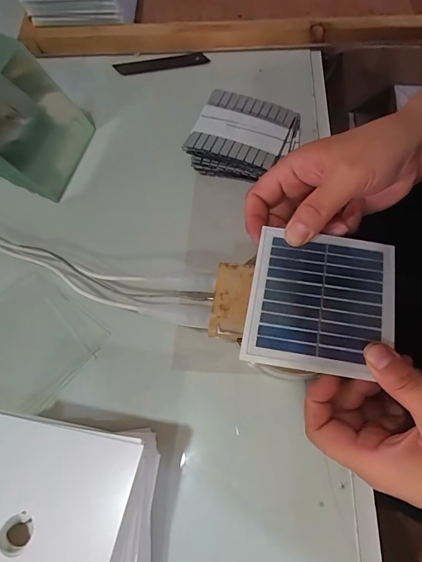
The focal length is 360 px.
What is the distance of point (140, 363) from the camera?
28.4 cm

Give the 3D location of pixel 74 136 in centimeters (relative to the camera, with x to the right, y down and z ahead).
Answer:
(-17.4, -19.1, 48.6)

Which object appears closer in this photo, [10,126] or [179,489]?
[179,489]

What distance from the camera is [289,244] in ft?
0.812

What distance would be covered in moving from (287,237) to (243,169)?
101 mm

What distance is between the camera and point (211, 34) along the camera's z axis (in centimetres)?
37.9

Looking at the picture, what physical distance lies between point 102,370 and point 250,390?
0.113 m

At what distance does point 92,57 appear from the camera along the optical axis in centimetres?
40.4

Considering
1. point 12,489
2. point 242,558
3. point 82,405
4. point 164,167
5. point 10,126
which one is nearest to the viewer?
point 12,489

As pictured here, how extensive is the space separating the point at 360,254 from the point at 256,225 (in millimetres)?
77

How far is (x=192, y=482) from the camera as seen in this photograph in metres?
0.249

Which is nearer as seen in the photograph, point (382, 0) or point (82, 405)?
point (82, 405)

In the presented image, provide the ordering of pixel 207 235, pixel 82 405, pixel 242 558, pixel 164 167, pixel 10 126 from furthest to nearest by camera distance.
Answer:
1. pixel 10 126
2. pixel 164 167
3. pixel 207 235
4. pixel 82 405
5. pixel 242 558

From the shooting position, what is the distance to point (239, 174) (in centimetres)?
32.2

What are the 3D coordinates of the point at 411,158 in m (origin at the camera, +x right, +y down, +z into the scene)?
(0.138, -0.084, 0.228)

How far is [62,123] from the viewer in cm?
46.3

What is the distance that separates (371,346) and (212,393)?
0.120 meters

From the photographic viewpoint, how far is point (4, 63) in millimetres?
336

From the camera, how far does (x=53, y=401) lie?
0.926ft

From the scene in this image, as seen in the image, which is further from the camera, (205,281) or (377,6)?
(377,6)

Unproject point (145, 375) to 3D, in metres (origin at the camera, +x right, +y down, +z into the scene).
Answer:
(-0.047, 0.070, 0.281)

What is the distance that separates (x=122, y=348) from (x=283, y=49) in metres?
0.355

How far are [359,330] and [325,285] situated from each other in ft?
0.119
